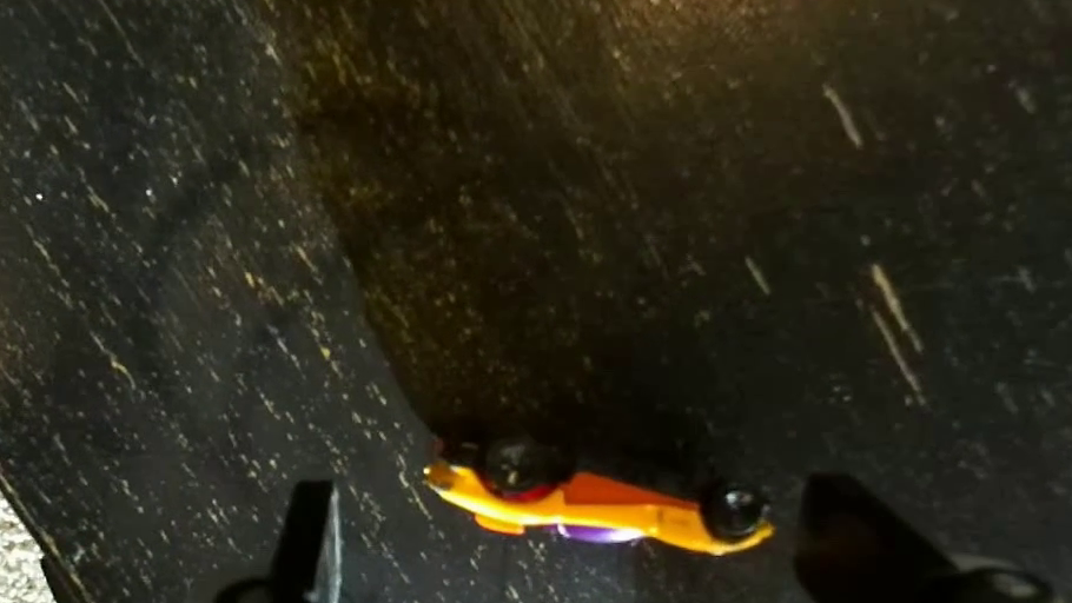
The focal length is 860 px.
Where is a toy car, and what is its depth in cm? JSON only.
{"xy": [513, 478], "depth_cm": 17.9}
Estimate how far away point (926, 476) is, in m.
0.20
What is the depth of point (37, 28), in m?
0.19
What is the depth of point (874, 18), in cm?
18.6
